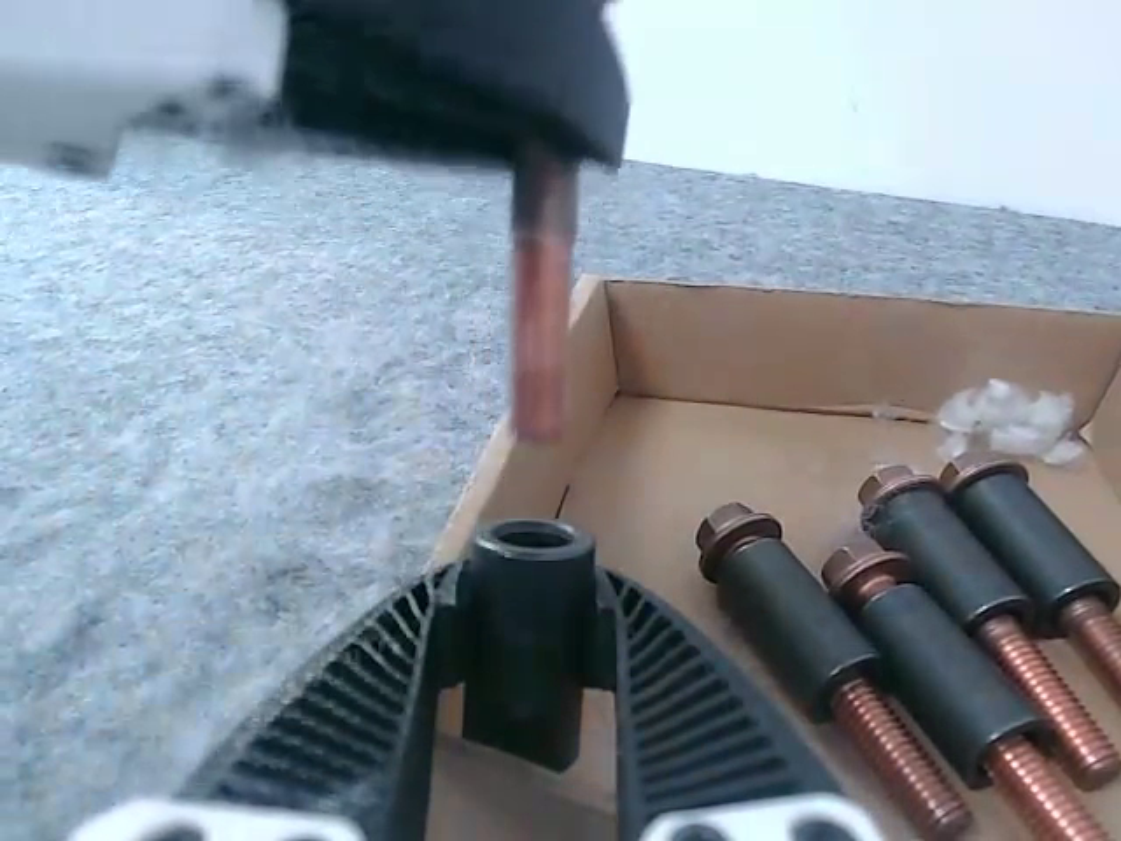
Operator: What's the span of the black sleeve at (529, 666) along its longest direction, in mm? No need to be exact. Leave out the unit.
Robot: 37
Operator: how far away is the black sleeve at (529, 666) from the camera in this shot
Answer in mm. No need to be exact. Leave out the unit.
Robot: 115
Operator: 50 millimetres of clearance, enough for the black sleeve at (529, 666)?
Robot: Yes
